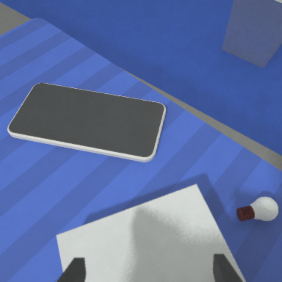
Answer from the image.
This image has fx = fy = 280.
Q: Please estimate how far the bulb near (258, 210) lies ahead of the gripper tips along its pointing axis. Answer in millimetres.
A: About 93 millimetres, forward only.
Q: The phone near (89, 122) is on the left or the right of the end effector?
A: That's left.
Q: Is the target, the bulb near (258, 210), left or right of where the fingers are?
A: My answer: right.
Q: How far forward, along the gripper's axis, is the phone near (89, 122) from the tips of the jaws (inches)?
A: Approximately 7.0 inches.
